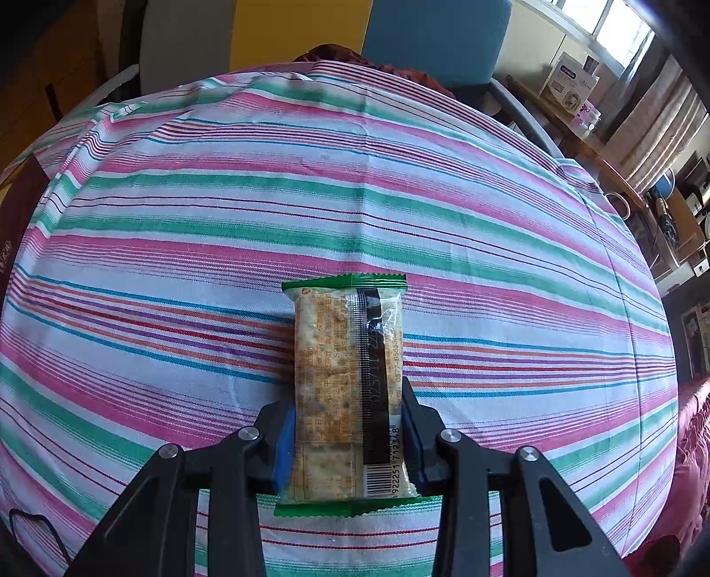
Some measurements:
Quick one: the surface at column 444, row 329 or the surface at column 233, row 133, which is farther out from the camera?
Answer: Checking the surface at column 233, row 133 against the surface at column 444, row 329, the farther from the camera turns out to be the surface at column 233, row 133.
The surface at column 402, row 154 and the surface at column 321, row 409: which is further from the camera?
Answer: Comparing how far the surface at column 402, row 154 and the surface at column 321, row 409 are from the camera, the farther is the surface at column 402, row 154.
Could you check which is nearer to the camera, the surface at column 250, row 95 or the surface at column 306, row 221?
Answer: Of the surface at column 250, row 95 and the surface at column 306, row 221, the camera is closer to the surface at column 306, row 221.
